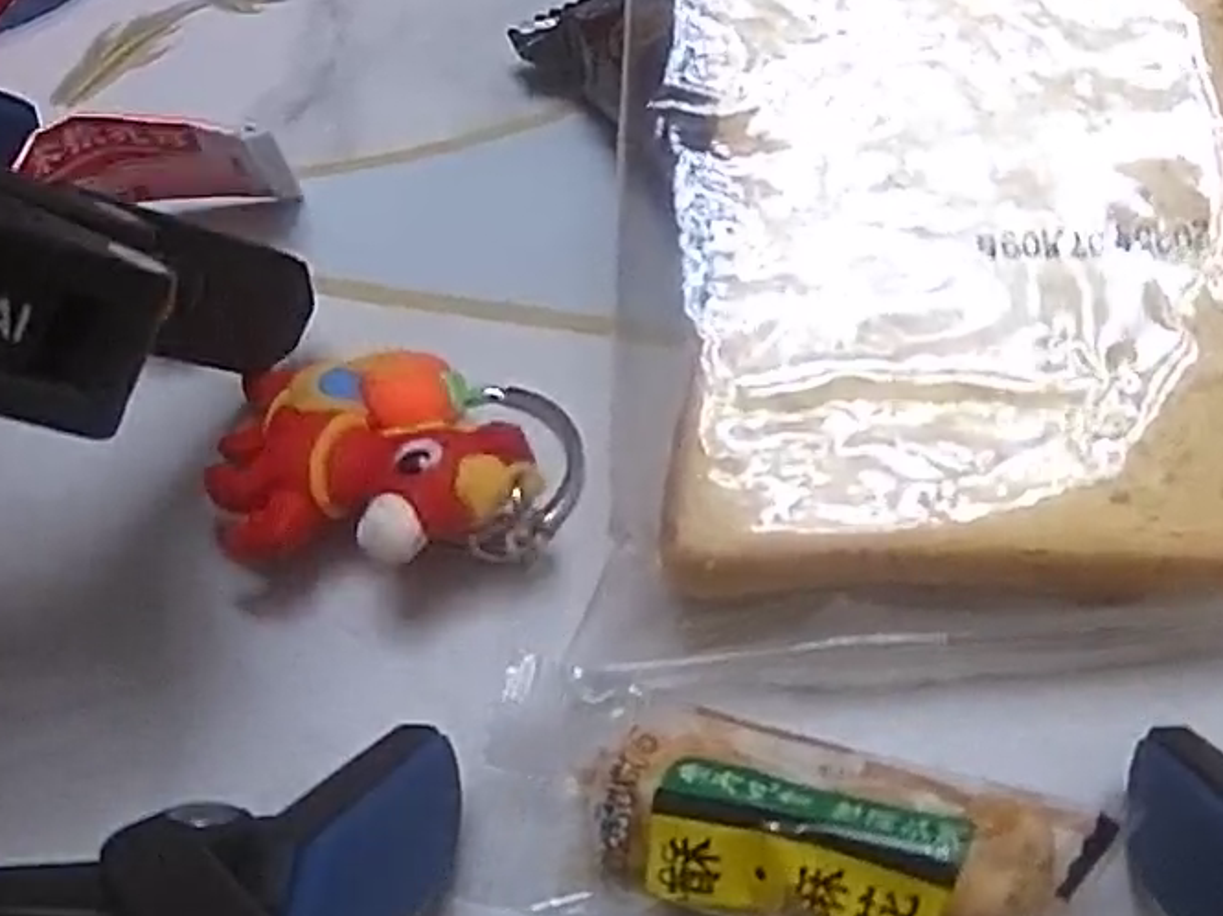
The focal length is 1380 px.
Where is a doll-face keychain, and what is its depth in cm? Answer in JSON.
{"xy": [385, 446], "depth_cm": 17.8}
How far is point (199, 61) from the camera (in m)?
0.26
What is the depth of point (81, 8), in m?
0.28
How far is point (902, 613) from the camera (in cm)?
16.9
